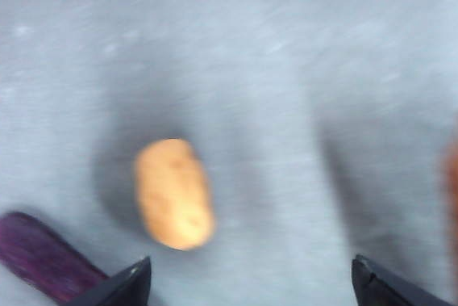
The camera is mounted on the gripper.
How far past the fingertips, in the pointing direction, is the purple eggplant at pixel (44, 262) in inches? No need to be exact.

Still 5 in.

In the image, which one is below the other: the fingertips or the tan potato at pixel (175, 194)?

The fingertips appear below the tan potato at pixel (175, 194) in the image.

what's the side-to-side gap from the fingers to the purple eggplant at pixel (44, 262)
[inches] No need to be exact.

Close to 6 in left.

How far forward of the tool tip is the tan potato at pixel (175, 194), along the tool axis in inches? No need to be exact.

It's 7 in.

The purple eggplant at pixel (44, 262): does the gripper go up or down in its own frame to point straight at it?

You'd move down.

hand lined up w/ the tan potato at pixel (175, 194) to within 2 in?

nope

